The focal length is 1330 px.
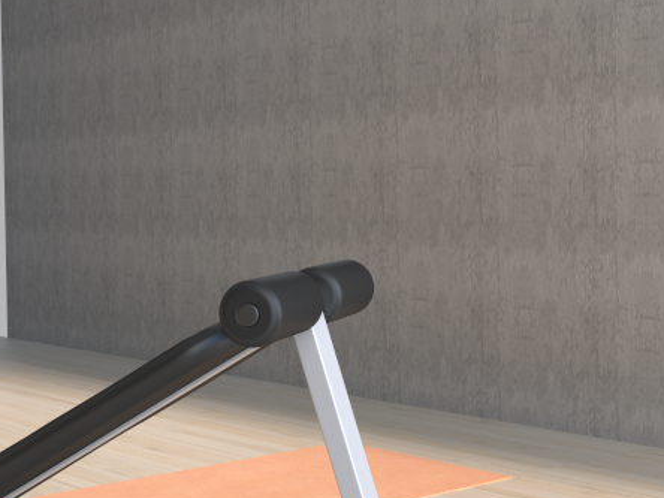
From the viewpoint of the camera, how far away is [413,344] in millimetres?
5115

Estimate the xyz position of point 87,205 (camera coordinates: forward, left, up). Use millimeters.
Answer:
(6817, 1270, 225)

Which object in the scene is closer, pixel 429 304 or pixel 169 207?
pixel 429 304

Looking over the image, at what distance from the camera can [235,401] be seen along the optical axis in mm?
5257

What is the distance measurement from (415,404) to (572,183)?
1122mm

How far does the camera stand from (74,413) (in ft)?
5.64

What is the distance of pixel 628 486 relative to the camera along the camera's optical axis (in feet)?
12.4

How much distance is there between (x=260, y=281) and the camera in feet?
5.25

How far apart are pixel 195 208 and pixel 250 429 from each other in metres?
1.72

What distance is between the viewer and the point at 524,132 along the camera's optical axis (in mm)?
4673

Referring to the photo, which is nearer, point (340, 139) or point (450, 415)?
point (450, 415)

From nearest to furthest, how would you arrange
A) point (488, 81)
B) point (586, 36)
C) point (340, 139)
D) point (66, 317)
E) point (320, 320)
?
point (320, 320), point (586, 36), point (488, 81), point (340, 139), point (66, 317)

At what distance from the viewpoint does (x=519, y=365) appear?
4734 millimetres

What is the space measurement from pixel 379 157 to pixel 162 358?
3.58 metres

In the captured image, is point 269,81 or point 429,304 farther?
point 269,81

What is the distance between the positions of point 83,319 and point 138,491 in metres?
3.28

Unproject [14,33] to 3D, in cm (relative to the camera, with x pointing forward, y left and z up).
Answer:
(732, 178, 121)

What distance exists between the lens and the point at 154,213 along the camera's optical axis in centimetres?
637

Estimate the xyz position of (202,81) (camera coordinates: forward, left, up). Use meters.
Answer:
(6.04, 0.59, 0.77)

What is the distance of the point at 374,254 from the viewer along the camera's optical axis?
17.2 feet

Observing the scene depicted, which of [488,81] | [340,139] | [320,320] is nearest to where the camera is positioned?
[320,320]

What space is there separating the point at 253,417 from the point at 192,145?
169cm

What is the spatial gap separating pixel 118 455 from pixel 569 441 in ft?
4.83
